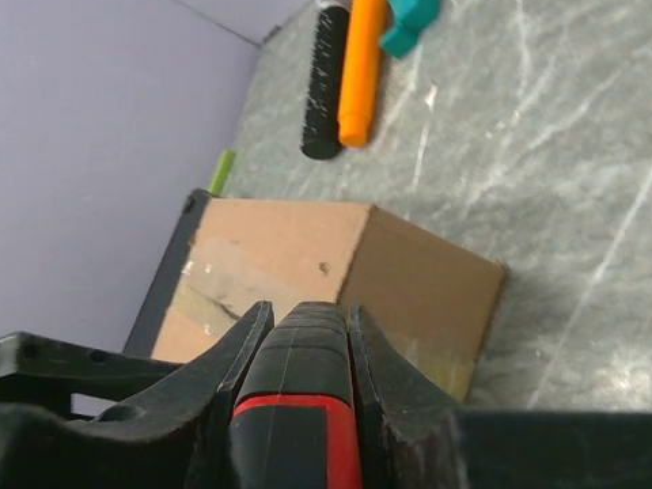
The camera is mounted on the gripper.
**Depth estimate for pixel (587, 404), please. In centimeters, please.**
approx. 24.3 centimeters

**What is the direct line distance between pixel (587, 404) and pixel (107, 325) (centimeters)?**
approx. 70.9 centimeters

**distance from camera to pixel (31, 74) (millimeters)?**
approx. 776 millimeters

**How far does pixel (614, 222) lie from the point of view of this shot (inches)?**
approx. 10.3 inches

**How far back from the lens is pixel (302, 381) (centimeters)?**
approx. 8.3 centimeters

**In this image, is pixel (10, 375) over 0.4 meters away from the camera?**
no

